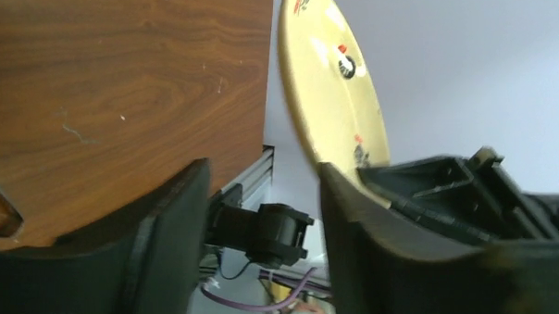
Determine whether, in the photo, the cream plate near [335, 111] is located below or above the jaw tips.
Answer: above
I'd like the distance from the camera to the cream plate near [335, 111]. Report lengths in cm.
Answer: 23.7
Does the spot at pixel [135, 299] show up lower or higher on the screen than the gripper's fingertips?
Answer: lower
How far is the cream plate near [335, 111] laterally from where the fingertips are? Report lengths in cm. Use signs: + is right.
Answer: +4.3
